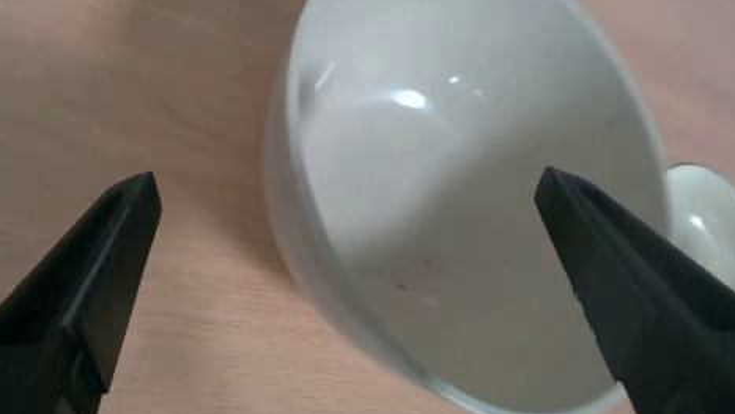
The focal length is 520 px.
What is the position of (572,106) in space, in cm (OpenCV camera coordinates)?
(7.4, -3.7, 19.6)

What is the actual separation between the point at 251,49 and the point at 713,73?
16.45 inches

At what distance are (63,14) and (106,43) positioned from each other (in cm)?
1.5

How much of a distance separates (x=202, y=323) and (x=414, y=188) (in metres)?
0.097

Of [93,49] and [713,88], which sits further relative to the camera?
[713,88]

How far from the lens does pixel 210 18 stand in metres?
0.183

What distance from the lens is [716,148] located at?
40.8 cm

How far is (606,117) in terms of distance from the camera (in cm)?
19.2

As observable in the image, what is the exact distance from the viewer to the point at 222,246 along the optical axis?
0.524ft

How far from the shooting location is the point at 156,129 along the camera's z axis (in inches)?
6.23

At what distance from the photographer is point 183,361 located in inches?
5.62

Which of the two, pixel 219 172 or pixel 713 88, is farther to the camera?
pixel 713 88

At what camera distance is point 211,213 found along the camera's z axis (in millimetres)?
161

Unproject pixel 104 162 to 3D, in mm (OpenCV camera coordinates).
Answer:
(-79, -13, 145)

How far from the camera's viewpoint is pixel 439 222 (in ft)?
0.670

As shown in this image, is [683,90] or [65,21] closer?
[65,21]

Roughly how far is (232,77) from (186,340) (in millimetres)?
93

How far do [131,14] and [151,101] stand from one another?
0.032 m

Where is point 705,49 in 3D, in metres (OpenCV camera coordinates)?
(0.277, -0.130, 0.449)

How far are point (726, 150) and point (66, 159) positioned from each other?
45.5cm

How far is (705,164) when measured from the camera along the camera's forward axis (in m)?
0.389
